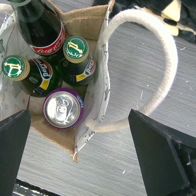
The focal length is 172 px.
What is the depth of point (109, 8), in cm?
21.7
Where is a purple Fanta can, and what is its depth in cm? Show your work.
Pixel: (63, 108)
Opposite edges: (43, 106), (83, 109)
Size in the image = sqrt((83 - 43)^2 + (109 - 106)^2) = 40 px
Real size: about 6.0 cm
Depth = focal length * real size / size in the image = 172 * 6.0 / 40 = 25.8 cm
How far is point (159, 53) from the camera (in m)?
0.372
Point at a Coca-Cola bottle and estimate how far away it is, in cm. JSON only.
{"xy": [38, 24], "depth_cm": 18.1}
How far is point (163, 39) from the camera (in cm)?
13.0
